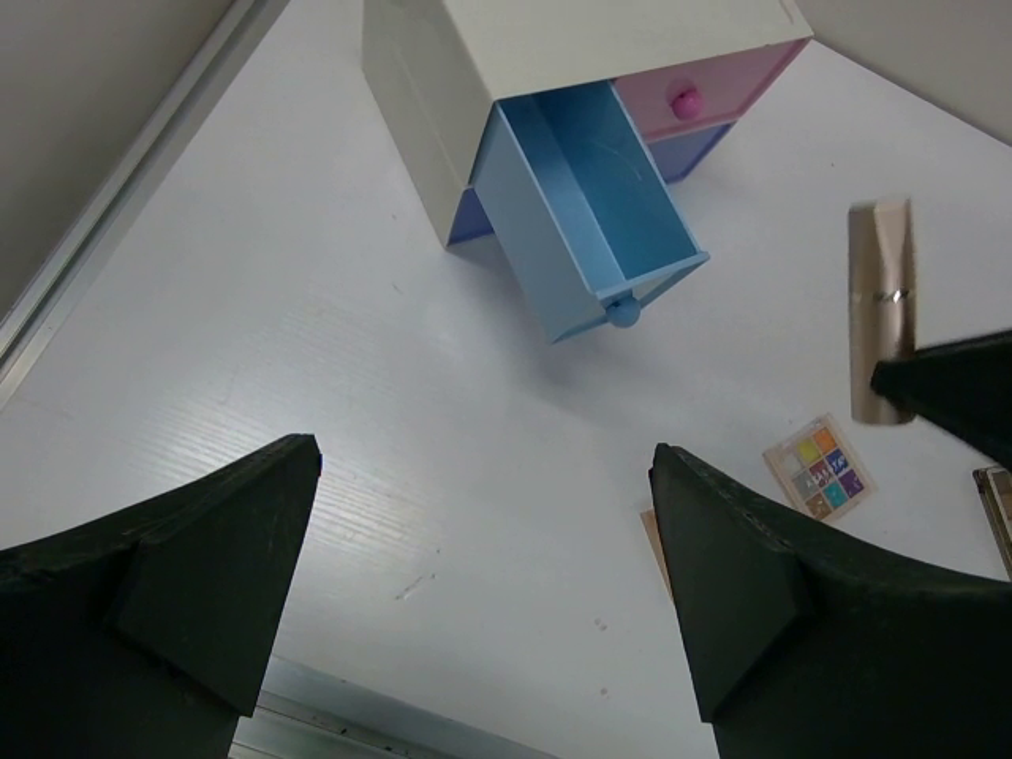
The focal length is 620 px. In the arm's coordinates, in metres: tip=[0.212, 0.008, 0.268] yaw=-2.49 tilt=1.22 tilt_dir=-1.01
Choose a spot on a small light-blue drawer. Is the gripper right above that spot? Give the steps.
Small light-blue drawer: at (589, 225)
Going straight down, the gripper lands at: (390, 538)
Gap right in the picture ≈ 0.100 m
Gap up in the picture ≈ 0.184 m
Picture right, in the arm's axes = (cos(yaw), sin(yaw)) = (cos(-2.49), sin(-2.49)) = (-0.795, -0.606)
Picture up, in the arm's axes = (-sin(yaw), cos(yaw)) = (0.606, -0.795)
Move = gap right × picture right + gap up × picture up = 0.100 × (-0.795, -0.606) + 0.184 × (0.606, -0.795) = (0.032, -0.207) m
Goal = tip + move = (0.212, 0.008) + (0.032, -0.207) = (0.244, -0.199) m
Length of the move = √(0.032² + (-0.207)²) = 0.209 m
Lined up (within 0.02 m)? 0.209 ≥ 0.02, so no
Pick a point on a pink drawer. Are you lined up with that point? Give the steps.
Pink drawer: at (693, 95)
Going straight down, the gripper lands at: (390, 538)
Gap right in the picture ≈ 0.161 m
Gap up in the picture ≈ 0.269 m
Picture right, in the arm's axes = (cos(yaw), sin(yaw)) = (cos(-2.49), sin(-2.49)) = (-0.795, -0.606)
Picture up, in the arm's axes = (-sin(yaw), cos(yaw)) = (0.606, -0.795)
Move = gap right × picture right + gap up × picture up = 0.161 × (-0.795, -0.606) + 0.269 × (0.606, -0.795) = (0.035, -0.311) m
Goal = tip + move = (0.212, 0.008) + (0.035, -0.311) = (0.247, -0.303) m
Length of the move = √(0.035² + (-0.311)²) = 0.313 m
Lined up (within 0.02 m)? 0.313 ≥ 0.02, so no
